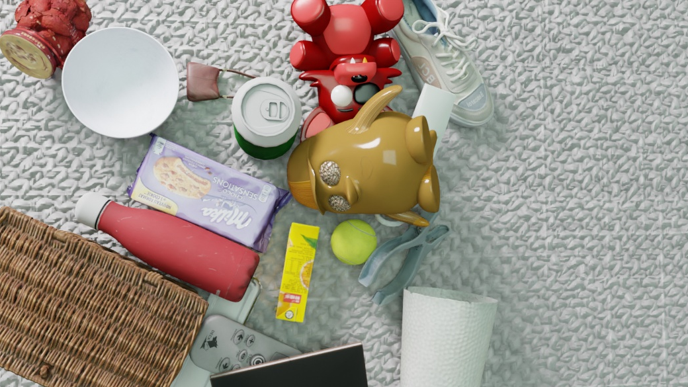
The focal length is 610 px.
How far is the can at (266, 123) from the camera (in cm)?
81.1
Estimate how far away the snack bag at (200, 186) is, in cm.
83.8
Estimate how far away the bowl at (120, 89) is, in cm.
81.4
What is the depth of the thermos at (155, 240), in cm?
79.2
